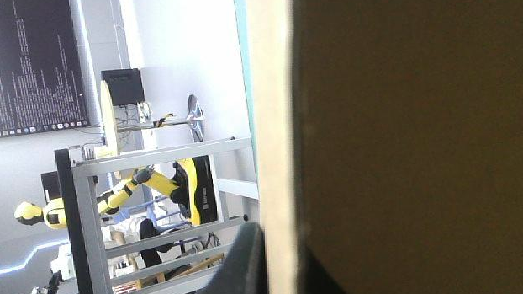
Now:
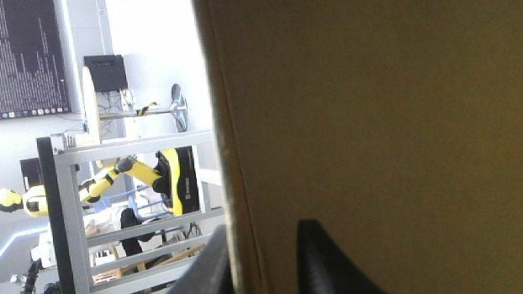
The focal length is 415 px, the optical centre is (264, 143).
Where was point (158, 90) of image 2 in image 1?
[174, 102]
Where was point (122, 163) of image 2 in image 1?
[140, 174]
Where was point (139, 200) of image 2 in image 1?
[157, 211]
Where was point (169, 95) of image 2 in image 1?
[185, 106]
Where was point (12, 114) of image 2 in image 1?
[32, 129]
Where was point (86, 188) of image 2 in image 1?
[104, 199]
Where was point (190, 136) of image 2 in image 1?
[207, 146]
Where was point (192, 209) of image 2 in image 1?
[210, 219]
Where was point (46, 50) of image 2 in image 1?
[65, 66]
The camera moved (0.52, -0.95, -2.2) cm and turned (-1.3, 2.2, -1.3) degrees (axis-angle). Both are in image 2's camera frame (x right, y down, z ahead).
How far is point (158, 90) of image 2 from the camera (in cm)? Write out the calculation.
Match in image 1: (174, 102)
Lens distortion: small
Corrected for the turn = (174, 102) rotated by (1.3, -2.2, 1.3) degrees = (158, 90)
Shift in x = 158 - 158 = 0 px, too small to triangulate
Estimated depth: about 376.4 cm
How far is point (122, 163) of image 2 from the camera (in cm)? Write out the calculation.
Match in image 1: (140, 174)
Lens distortion: small
Corrected for the turn = (140, 174) rotated by (1.3, -2.2, 1.3) degrees = (122, 162)
Shift in y = 162 - 163 = -1 px, too small to triangulate
Estimated depth: about 299.3 cm
